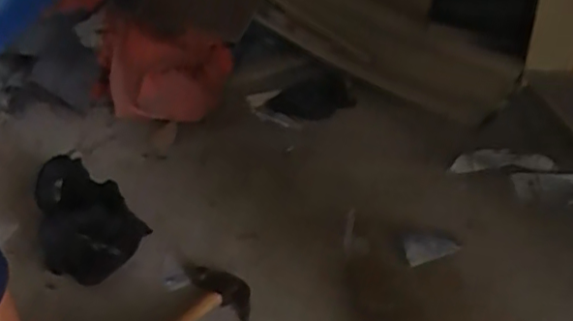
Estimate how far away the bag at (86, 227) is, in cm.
93.0
